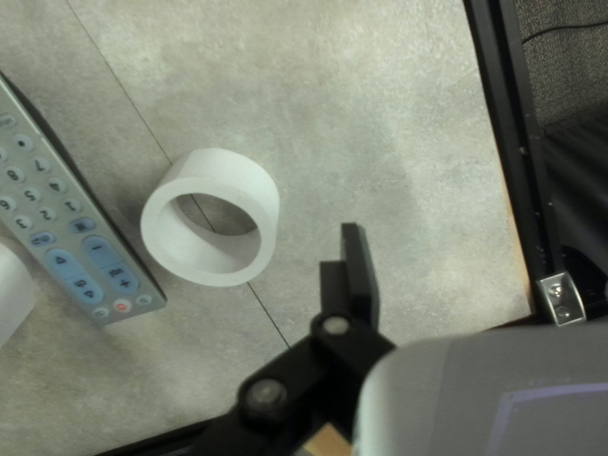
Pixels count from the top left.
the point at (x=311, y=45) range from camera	22.1 centimeters
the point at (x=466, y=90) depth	23.0 centimeters
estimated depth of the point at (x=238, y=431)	9.4 centimeters
